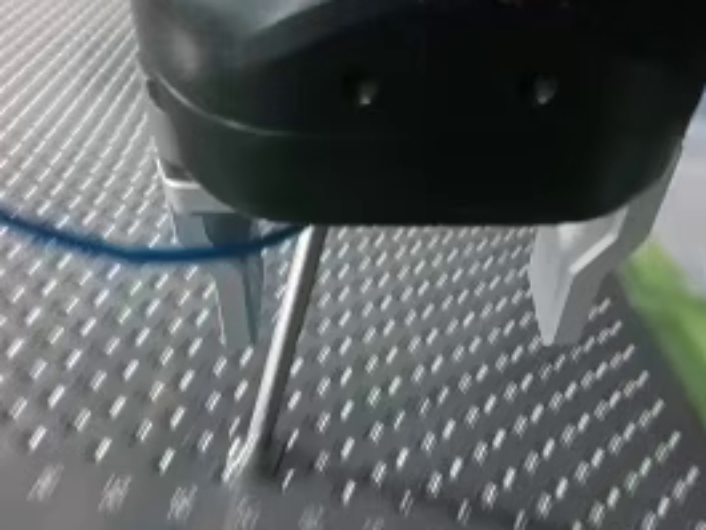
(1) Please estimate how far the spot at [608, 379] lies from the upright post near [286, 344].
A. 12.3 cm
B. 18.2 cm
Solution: B
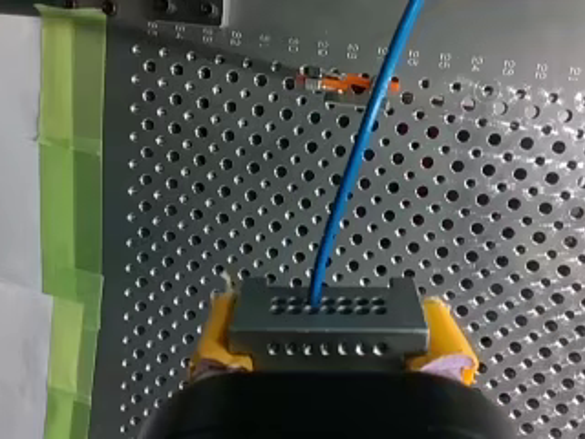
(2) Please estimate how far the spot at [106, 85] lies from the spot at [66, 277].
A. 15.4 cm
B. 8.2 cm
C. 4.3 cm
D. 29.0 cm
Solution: A
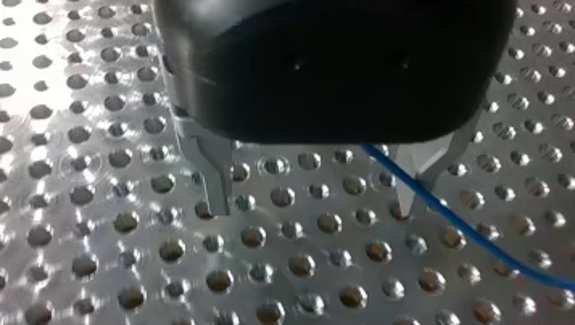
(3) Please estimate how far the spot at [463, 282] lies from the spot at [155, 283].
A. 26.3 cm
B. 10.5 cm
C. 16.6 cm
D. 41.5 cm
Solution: B
